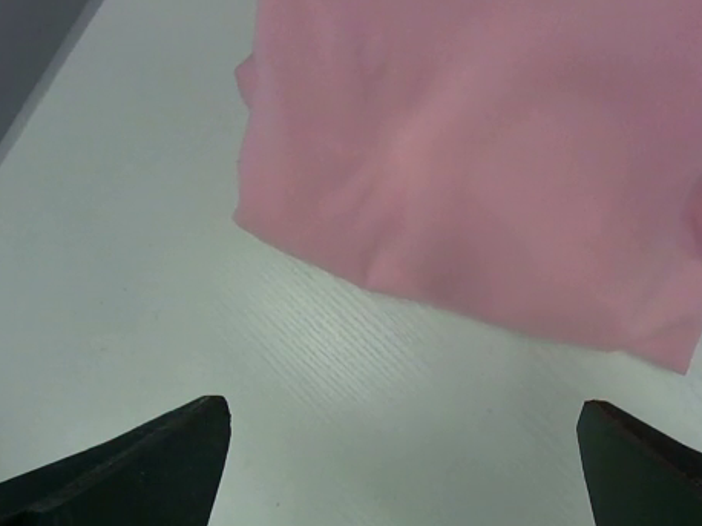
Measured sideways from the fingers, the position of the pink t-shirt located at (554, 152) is 54 mm right.
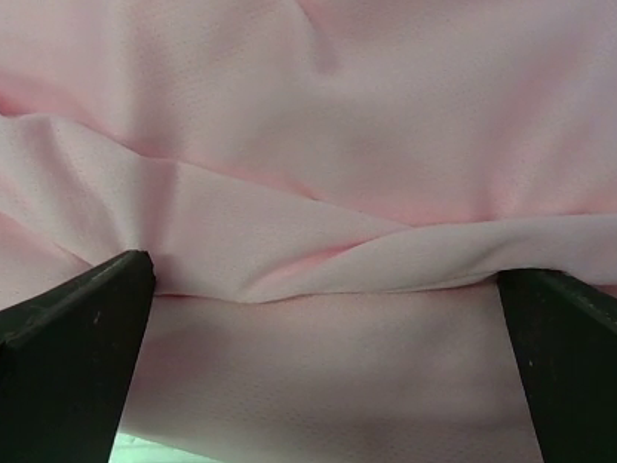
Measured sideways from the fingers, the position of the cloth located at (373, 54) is 13 mm right.
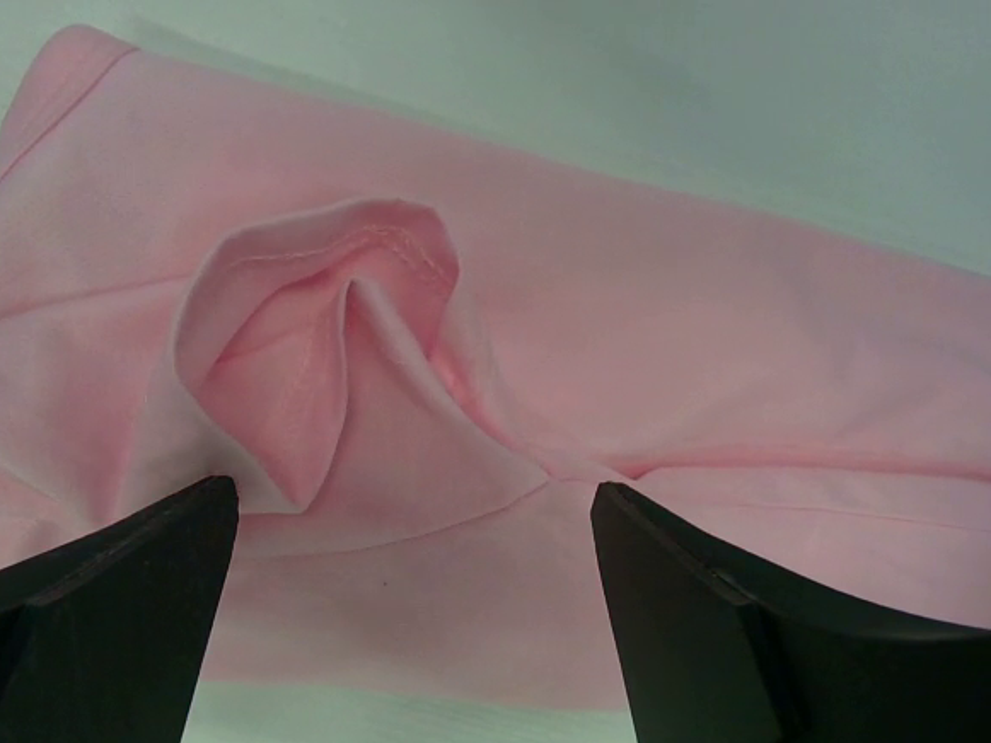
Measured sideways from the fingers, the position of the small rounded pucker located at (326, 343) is 24 mm left.
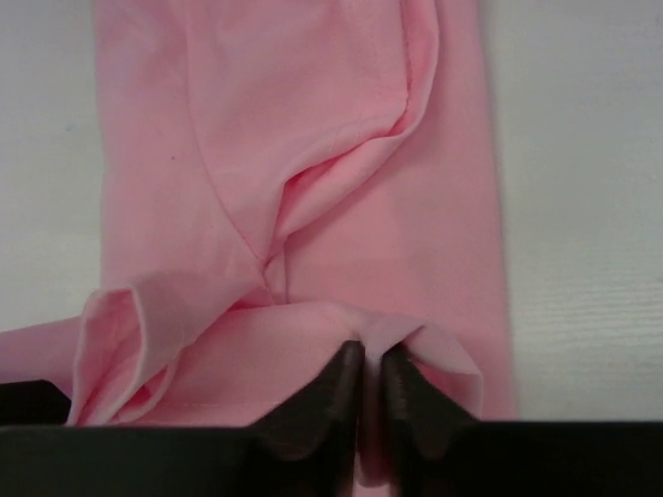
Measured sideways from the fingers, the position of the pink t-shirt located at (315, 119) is 22 mm left.
